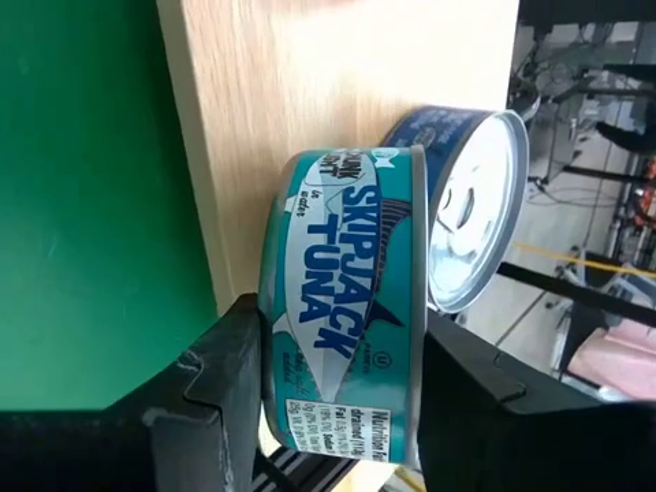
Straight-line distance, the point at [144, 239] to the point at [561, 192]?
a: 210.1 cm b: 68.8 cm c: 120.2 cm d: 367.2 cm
d: 367.2 cm
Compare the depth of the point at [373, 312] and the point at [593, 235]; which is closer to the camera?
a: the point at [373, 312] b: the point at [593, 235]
a: the point at [373, 312]
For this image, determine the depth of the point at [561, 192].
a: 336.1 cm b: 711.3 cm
a: 336.1 cm
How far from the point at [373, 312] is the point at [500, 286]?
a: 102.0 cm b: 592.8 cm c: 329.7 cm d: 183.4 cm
c: 329.7 cm
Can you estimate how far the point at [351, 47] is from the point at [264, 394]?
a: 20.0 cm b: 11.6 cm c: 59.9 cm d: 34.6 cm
b: 11.6 cm
